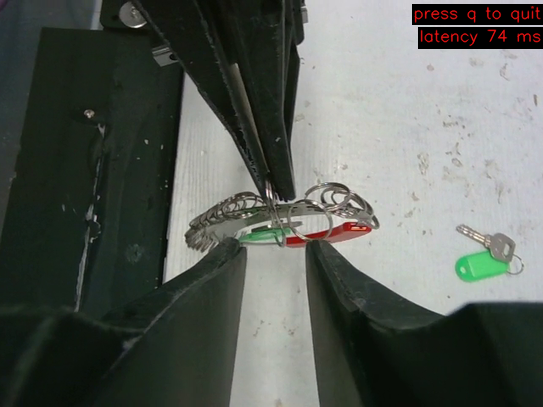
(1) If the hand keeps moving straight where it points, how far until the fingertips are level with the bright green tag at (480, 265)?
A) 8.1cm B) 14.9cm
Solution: A
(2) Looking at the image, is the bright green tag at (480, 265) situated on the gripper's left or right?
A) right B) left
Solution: A
